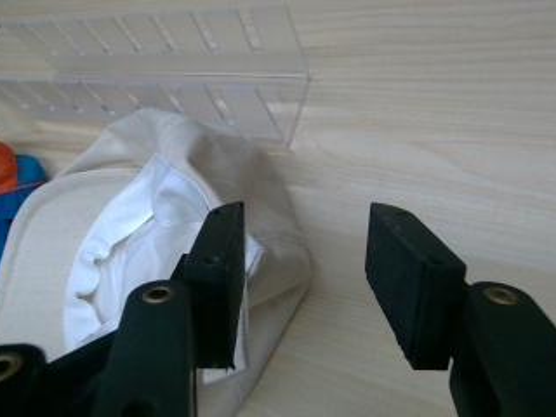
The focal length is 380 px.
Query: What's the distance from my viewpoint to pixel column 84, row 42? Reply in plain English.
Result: Estimated at 34.0 cm.
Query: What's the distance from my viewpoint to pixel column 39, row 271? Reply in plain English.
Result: Estimated at 28.9 cm.
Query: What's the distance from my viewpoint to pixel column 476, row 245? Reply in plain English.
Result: Estimated at 21.6 cm.
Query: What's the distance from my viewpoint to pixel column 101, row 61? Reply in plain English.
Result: Estimated at 36.1 cm.
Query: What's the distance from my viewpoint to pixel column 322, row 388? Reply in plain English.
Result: Estimated at 21.4 cm.
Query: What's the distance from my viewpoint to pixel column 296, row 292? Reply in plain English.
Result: Estimated at 22.5 cm.
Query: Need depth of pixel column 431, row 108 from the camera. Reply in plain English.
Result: I'd say 25.6 cm.
